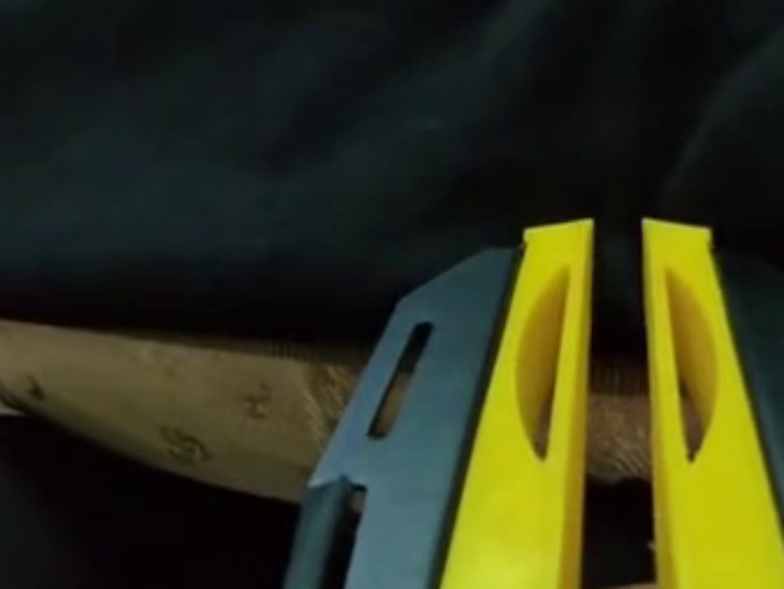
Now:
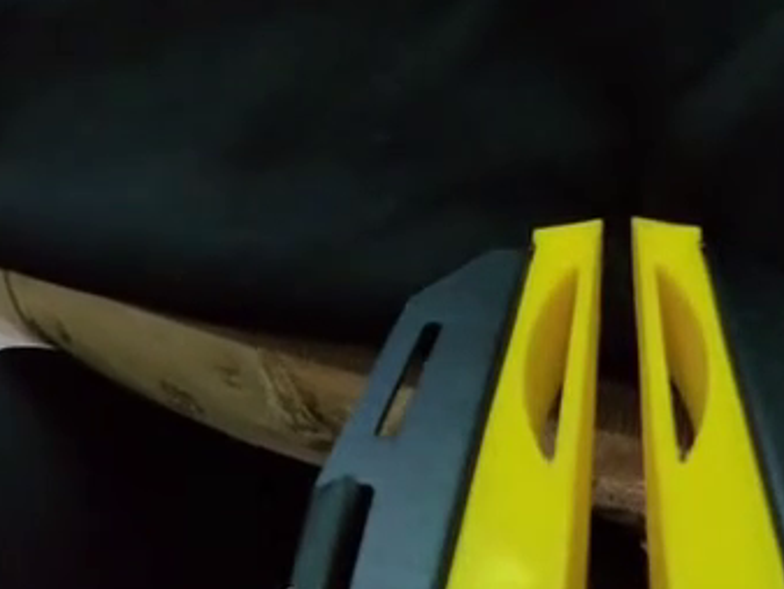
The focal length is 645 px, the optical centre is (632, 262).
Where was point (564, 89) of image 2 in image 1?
[654, 60]
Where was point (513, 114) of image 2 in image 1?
[603, 87]
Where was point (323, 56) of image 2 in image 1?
[371, 44]
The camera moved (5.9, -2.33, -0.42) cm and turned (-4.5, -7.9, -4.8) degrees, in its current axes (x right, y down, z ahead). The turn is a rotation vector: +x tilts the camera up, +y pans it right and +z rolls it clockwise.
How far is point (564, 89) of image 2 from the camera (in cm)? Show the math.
Same point in image 1: (654, 60)
Lens distortion: small
Corrected for the turn = (654, 60) rotated by (4.5, 7.9, 4.8) degrees = (766, 5)
Parallax in x = 766 - 564 = 202 px
Pixels from centre = 766 - 632 = 134 px
Depth = (focal length × move right - pixels from centre × move ahead) / parallax = (645 × 5.9 - 134 × (-0.42)) / 202 = (3805.5 - (-56.28)) / 202 = 3861.78 / 202 = 19.1 cm
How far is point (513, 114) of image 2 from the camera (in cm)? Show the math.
Same point in image 1: (603, 87)
Lens distortion: small
Corrected for the turn = (603, 87) rotated by (4.5, 7.9, 4.8) degrees = (710, 32)
Parallax in x = 710 - 513 = 197 px
Pixels from centre = 710 - 632 = 78 px
Depth = (focal length × move right - pixels from centre × move ahead) / parallax = (645 × 5.9 - 78 × (-0.42)) / 197 = (3805.5 - (-32.76)) / 197 = 3838.26 / 197 = 19.5 cm
